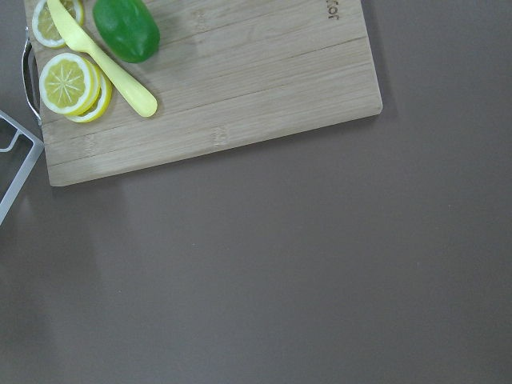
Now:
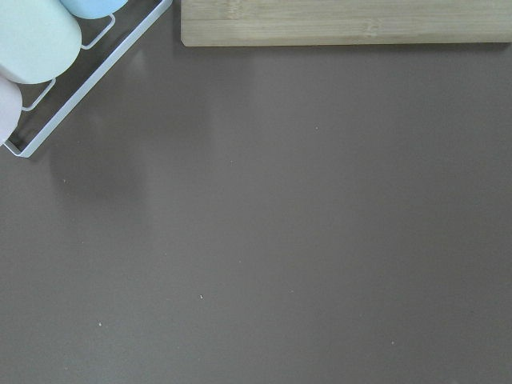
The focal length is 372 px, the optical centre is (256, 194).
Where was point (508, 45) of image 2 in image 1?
[374, 118]
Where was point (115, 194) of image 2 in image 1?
[25, 337]
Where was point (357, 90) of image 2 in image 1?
[224, 198]
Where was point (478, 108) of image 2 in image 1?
[355, 194]
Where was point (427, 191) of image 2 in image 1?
[317, 295]
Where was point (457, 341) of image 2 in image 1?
out of view
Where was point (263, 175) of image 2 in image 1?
[150, 302]
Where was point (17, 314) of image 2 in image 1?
out of view
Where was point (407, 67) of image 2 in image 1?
[271, 165]
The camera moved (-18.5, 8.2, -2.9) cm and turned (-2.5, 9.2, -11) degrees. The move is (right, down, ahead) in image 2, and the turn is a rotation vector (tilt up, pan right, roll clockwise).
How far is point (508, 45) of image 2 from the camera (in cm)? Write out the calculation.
Match in image 1: (374, 118)
Lens distortion: small
Without the rotation = (374, 118) rotated by (2.5, -9.2, 11) degrees = (325, 122)
Disparity in x = 325 - 508 = -183 px
Pixels from centre = 325 - 256 = 69 px
Depth = (focal length × move right - pixels from centre × move ahead) / disparity = (372 × (-18.5) - 69 × (-2.9)) / (-183) = (-6882 - (-200.1)) / (-183) = -6681.9 / (-183) = 36.5 cm
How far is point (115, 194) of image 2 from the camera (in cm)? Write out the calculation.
Match in image 1: (25, 337)
Lens distortion: small
Without the rotation = (25, 337) rotated by (2.5, -9.2, 11) degrees = (-89, 278)
Disparity in x = -89 - 115 = -204 px
Pixels from centre = -89 - 256 = -345 px
Depth = (focal length × move right - pixels from centre × move ahead) / disparity = (372 × (-18.5) - (-345) × (-2.9)) / (-204) = (-6882 - 1000.5) / (-204) = -7882.5 / (-204) = 38.6 cm
